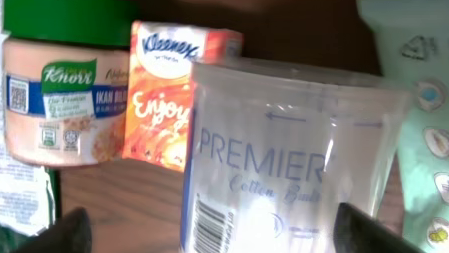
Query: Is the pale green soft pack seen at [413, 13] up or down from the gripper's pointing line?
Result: For pointing at the pale green soft pack seen at [413, 13], the required vertical shift in the gripper's own frame is up.
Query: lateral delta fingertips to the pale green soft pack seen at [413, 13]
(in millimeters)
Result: For the pale green soft pack seen at [413, 13]: 77 millimeters to the right.
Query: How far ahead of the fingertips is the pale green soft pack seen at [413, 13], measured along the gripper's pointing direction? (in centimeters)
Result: Approximately 5.4 centimeters.
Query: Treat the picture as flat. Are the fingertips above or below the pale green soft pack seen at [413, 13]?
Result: The fingertips appear below the pale green soft pack seen at [413, 13] in the picture.
